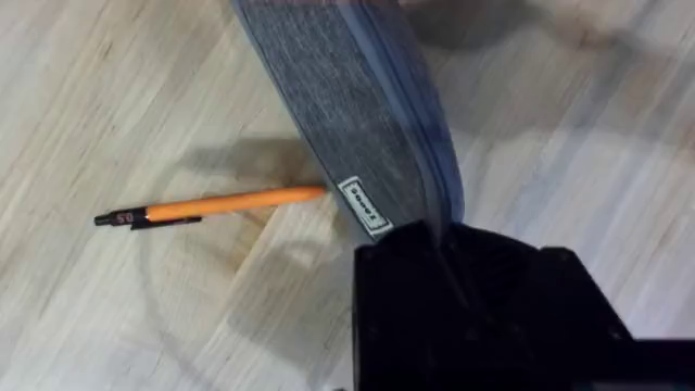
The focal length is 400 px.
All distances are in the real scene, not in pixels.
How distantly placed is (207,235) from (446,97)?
18.8 centimetres

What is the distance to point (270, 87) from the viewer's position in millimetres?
265

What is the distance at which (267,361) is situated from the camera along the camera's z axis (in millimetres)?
268

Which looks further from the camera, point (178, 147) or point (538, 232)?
point (538, 232)

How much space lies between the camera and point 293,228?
268mm

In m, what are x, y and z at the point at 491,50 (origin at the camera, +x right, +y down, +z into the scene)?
(0.103, -0.104, 0.277)

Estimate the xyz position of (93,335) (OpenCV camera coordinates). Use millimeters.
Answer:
(-164, 89, 258)

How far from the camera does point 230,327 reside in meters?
0.265

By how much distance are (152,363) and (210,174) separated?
0.131 m

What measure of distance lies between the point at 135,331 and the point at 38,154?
0.130 m

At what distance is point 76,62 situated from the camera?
255 millimetres

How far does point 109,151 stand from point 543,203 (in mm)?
298

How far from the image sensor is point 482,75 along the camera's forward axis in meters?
0.276

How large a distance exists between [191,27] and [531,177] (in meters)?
0.254

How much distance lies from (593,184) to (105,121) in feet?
1.108

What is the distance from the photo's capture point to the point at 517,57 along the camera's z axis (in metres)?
0.278

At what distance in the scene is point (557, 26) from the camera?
0.280m

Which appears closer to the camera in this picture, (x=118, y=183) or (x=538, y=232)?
(x=118, y=183)

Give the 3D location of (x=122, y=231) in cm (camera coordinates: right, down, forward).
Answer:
(-14.5, 2.1, 25.9)

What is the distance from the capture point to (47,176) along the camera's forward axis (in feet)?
0.836
